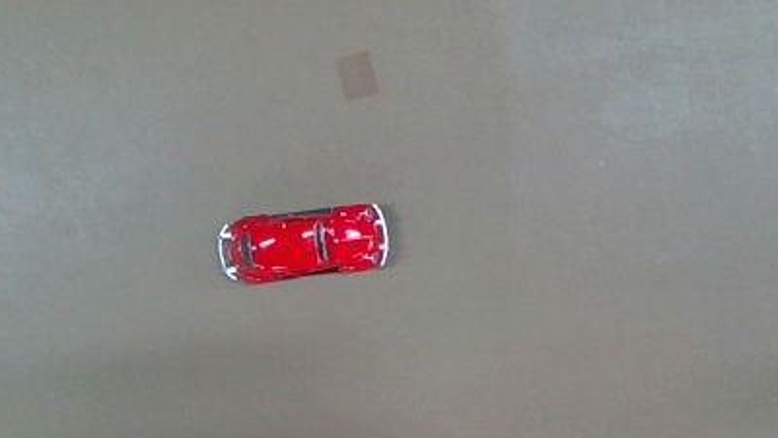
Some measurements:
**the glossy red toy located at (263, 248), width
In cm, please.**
~4 cm

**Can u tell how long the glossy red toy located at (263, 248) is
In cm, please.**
~12 cm

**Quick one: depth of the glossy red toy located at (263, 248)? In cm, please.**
~52 cm

